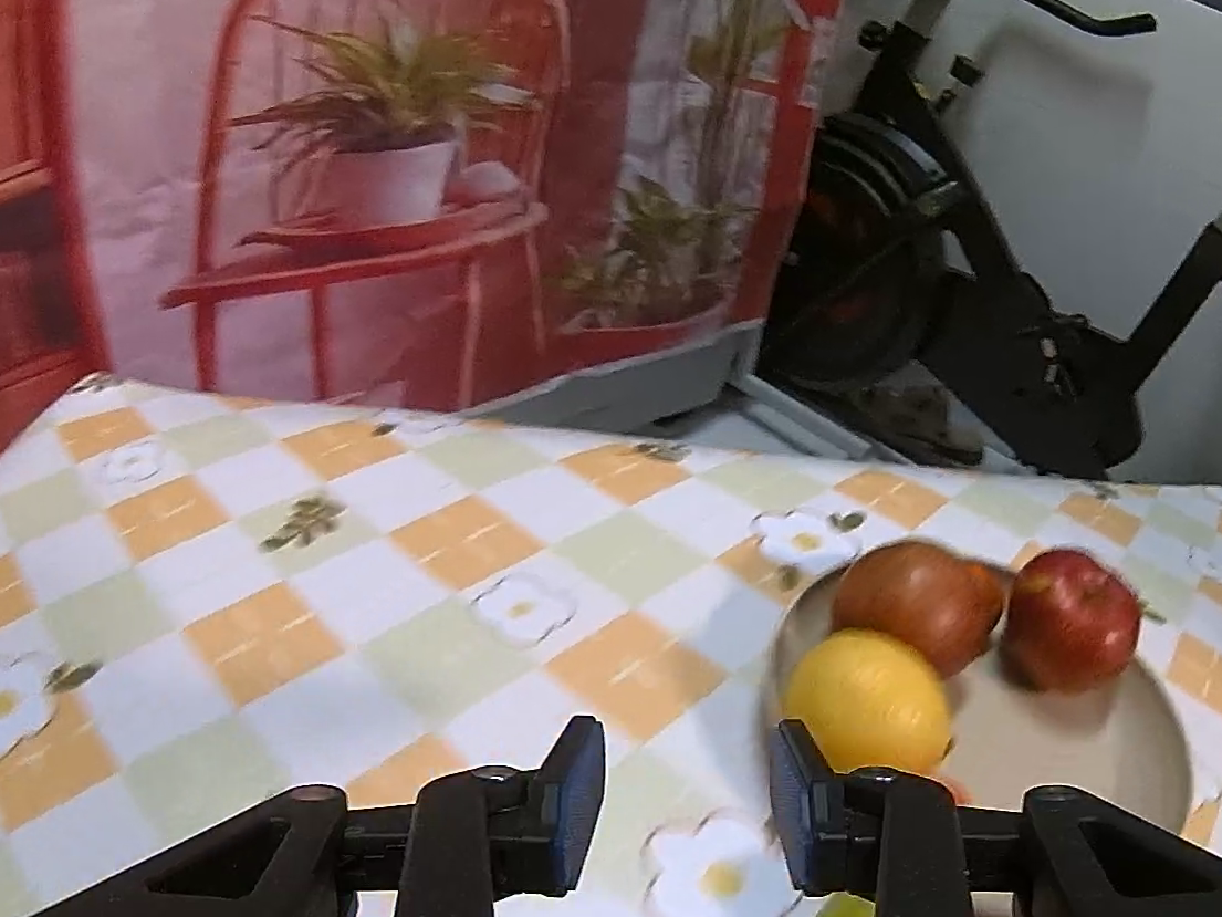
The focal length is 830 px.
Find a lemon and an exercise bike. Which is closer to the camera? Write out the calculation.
Lemon: at (862, 690), depth ~ 27.9 cm
Exercise bike: at (867, 295), depth ~ 132.6 cm
Depths: 27.9 < 132.6
Closer: lemon
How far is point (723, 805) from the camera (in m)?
0.29
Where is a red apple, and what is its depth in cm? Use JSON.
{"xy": [1071, 611], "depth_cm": 32.8}
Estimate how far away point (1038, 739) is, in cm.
33.6
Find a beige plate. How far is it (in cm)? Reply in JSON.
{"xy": [1119, 744], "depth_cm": 33.5}
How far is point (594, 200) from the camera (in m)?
0.96
